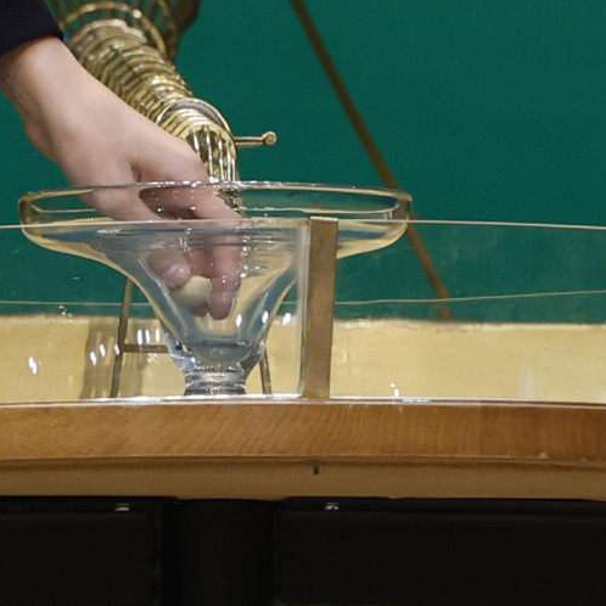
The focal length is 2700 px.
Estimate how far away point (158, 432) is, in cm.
130.5
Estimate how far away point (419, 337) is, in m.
1.723
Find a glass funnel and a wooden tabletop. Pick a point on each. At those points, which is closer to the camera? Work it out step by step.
Glass funnel: pixel (211, 254), depth ≈ 143.2 cm
Wooden tabletop: pixel (234, 452), depth ≈ 129.9 cm
Depths: 129.9 < 143.2
Answer: wooden tabletop
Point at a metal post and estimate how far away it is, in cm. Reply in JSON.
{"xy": [318, 309], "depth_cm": 137.8}
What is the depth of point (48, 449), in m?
1.318
